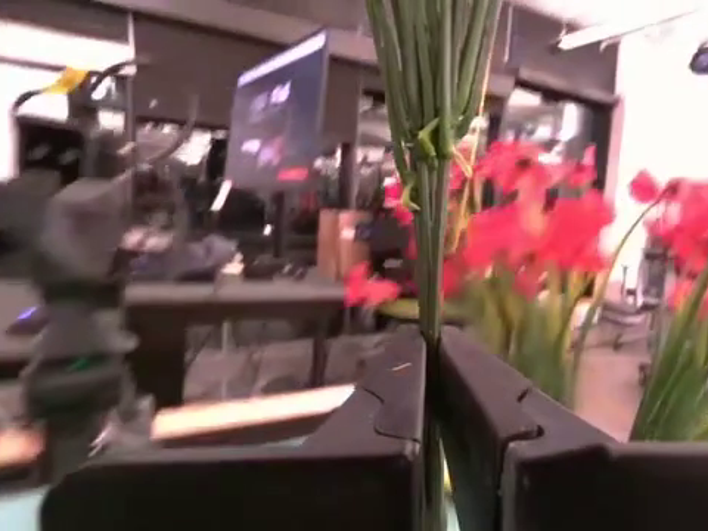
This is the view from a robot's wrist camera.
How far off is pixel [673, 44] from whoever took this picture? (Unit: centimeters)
351.2 cm

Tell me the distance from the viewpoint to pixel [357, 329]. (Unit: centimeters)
359.0 cm

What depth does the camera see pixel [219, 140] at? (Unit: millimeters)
3242 mm

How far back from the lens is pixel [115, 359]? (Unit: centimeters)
52.6 cm

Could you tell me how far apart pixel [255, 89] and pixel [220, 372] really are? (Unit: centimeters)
209.5 cm

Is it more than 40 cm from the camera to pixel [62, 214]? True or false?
false

